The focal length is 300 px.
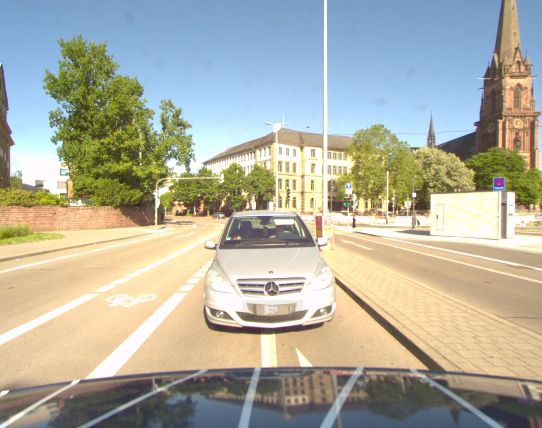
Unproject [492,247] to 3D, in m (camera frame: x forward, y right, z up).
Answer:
(14.65, 10.35, -1.57)

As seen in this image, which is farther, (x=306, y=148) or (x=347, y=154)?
(x=306, y=148)

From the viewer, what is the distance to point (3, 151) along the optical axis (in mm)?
45735

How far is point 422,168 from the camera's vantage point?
236 ft

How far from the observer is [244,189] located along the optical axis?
70.8 m

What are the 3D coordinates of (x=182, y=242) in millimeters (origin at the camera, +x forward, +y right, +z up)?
(17569, -5260, -1694)

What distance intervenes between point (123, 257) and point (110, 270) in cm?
293

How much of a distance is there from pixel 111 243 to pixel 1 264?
792 cm

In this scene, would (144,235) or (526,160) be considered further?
(526,160)

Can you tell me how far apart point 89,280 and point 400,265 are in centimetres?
908

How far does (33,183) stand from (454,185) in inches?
3799

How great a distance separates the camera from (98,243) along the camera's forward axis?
17076 millimetres

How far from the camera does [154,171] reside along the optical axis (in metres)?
31.5

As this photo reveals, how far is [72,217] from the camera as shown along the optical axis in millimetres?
26133

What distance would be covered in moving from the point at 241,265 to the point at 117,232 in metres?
26.1

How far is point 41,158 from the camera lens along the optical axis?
2876 inches

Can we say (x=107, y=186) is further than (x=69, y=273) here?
Yes

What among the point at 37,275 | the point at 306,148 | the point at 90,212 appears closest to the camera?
the point at 37,275

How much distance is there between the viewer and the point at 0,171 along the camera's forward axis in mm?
41594

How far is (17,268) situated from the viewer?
977 centimetres

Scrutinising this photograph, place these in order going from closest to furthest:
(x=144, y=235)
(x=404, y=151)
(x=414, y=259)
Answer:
1. (x=414, y=259)
2. (x=144, y=235)
3. (x=404, y=151)

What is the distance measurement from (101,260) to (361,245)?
1173cm

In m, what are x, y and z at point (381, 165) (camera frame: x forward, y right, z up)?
(63.32, 22.65, 9.85)
